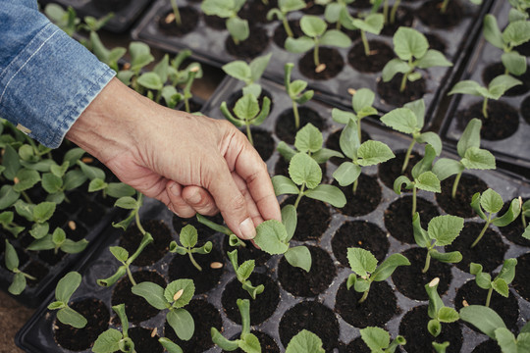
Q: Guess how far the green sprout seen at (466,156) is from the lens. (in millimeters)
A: 577 millimeters
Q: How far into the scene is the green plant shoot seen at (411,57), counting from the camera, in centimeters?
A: 66.4 centimeters
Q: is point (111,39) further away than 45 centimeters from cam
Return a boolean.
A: true
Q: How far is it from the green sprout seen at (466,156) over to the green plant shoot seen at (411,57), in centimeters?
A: 12.7 centimeters
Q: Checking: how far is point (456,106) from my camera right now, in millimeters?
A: 670 millimeters
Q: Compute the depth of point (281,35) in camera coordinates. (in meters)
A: 0.742 meters
